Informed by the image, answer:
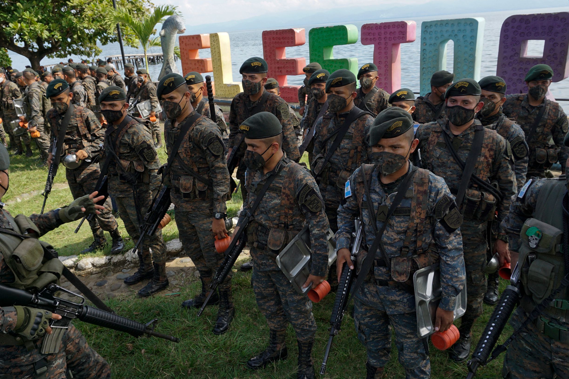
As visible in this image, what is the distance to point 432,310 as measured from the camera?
2.94 m

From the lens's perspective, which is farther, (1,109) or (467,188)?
(1,109)

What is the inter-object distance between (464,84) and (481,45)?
7.44m

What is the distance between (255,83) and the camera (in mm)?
6086

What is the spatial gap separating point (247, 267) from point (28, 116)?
876 centimetres

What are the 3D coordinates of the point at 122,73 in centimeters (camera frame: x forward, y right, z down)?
(4461, -1745, -1248)

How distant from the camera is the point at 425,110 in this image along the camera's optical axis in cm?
617

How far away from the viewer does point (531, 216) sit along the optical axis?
2.75m

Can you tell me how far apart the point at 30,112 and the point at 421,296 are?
449 inches

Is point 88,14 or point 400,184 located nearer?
point 400,184

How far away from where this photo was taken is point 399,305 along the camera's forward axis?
9.47ft

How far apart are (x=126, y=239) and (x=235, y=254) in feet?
12.6

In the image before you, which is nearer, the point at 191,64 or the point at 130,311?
the point at 130,311

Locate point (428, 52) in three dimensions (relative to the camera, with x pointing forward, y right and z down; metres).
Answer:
(10.49, 3.66, -3.47)

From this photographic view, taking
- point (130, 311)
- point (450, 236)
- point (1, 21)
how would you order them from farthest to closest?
point (1, 21) → point (130, 311) → point (450, 236)

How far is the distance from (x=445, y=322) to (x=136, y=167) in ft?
13.0

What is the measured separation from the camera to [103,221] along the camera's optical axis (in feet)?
20.5

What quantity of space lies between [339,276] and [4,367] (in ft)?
7.81

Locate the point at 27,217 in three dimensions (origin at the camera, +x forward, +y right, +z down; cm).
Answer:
(284, -178, 20)

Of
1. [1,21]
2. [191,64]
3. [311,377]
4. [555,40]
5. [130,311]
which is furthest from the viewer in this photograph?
[1,21]

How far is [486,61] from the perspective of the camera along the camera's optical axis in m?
26.9

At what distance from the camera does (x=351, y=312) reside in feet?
15.2

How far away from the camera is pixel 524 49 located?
31.3ft
